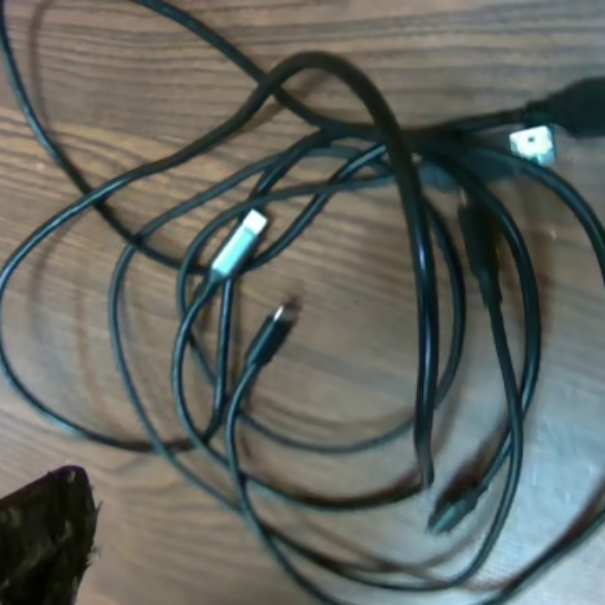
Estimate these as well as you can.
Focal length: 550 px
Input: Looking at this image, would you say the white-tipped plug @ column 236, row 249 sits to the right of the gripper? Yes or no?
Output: no
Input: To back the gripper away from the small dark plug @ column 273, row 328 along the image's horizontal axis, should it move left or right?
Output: right
